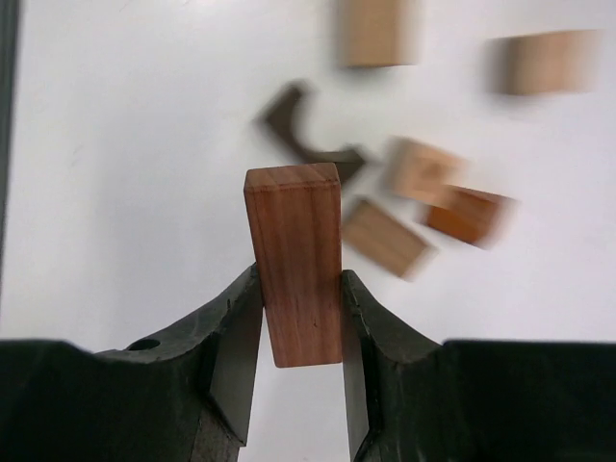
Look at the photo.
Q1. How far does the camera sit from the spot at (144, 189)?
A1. approximately 8.8 inches

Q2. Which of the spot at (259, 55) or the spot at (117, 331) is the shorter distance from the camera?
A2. the spot at (259, 55)

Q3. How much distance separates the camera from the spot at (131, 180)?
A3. approximately 8.7 inches

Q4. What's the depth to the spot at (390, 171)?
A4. approximately 9.2 inches

